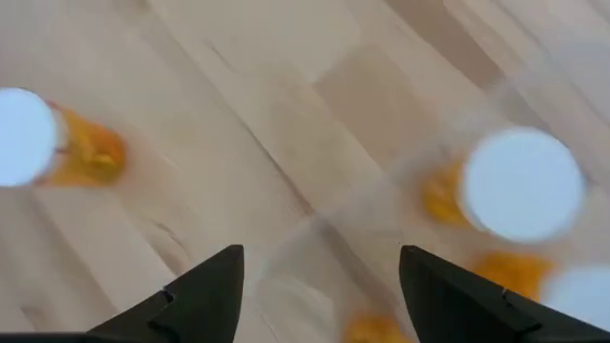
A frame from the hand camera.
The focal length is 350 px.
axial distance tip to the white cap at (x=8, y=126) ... 6.1 cm
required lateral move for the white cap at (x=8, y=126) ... left
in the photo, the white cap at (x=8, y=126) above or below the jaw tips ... above
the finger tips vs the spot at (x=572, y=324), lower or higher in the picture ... higher
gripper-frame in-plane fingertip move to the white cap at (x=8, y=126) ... 13.8 cm left; 3.1 cm up
